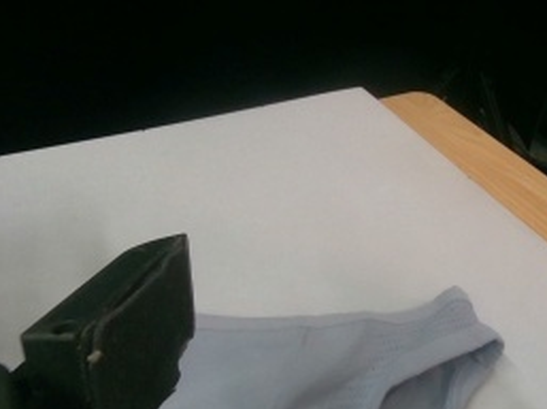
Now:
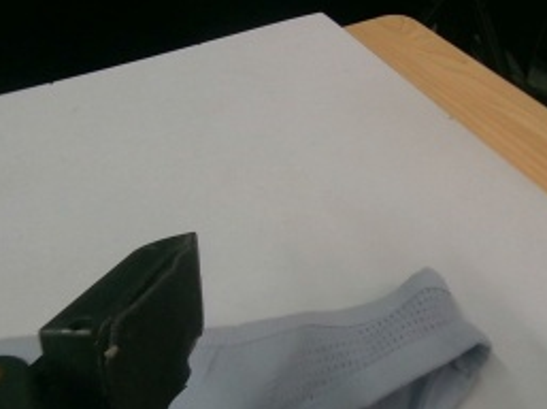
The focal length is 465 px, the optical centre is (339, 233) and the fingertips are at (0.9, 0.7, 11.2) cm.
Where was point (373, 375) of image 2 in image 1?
[418, 356]
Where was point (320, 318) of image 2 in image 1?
[377, 315]
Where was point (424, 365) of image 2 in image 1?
[454, 351]
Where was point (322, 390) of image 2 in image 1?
[381, 364]
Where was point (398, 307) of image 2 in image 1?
[434, 312]
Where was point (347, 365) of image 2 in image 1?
[399, 348]
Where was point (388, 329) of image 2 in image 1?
[427, 326]
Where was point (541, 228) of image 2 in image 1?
[543, 267]
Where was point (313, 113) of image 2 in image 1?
[357, 168]
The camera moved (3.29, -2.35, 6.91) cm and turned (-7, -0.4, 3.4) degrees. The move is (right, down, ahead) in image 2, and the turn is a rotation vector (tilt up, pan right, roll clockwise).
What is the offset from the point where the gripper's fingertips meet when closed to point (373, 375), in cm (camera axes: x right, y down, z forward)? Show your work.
In image 1: (418, 356)
Lens distortion: small
Without the rotation = (418, 356) rotated by (7, 0.4, -3.4) degrees = (425, 292)
Disparity in y = 292 - 375 = -83 px
Pixels from centre = 292 - 233 = 59 px
Depth = (focal length * move down - pixels from centre * move ahead) / disparity = (465 * (-2.35) - 59 * 6.91) / (-83) = (-1092.75 - 407.69) / (-83) = -1500.44 / (-83) = 18.1 cm
Right of the camera = (x - centre x) * depth / focal length = (373 - 339) * 18.1 / 465 = 1.3 cm
Down from the camera = (y - centre y) * depth / focal length = (375 - 233) * 18.1 / 465 = 5.5 cm
Offset = (right, down, depth) - fingertips = (1.3, 5.5, 18.1) - (0.9, 0.7, 11.2) = (0.4, 4.8, 6.9) cm
Is that point where the fingertips would close? no
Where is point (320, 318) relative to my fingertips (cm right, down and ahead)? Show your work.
In image 1: (377, 315)
Lens distortion: small
Without the rotation = (377, 315) rotated by (7, 0.4, -3.4) degrees = (383, 255)
Disparity in x = 383 - 320 = 63 px
Pixels from centre = 383 - 339 = 44 px
Depth = (focal length * move right - pixels from centre * move ahead) / disparity = (465 * 3.29 - 44 * 6.91) / 63 = (1529.85 - 304.04) / 63 = 1225.81 / 63 = 19.5 cm
Right of the camera = (x - centre x) * depth / focal length = (320 - 339) * 19.5 / 465 = -0.8 cm
Down from the camera = (y - centre y) * depth / focal length = (318 - 233) * 19.5 / 465 = 3.6 cm
Offset = (right, down, depth) - fingertips = (-0.8, 3.6, 19.5) - (0.9, 0.7, 11.2) = (-1.7, 2.9, 8.3) cm
Is that point where the fingertips would close? no
